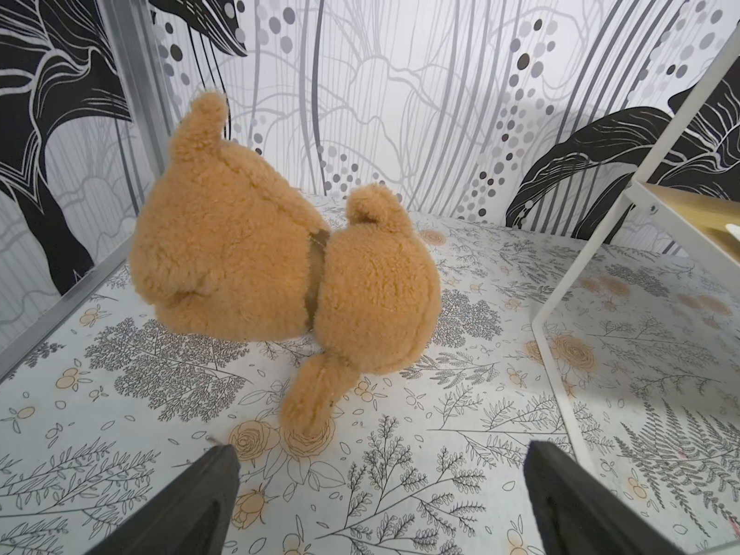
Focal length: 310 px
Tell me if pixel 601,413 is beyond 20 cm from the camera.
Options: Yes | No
Yes

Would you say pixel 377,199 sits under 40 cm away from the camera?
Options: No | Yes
Yes

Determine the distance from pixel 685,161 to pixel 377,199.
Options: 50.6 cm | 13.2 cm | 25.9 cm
50.6 cm

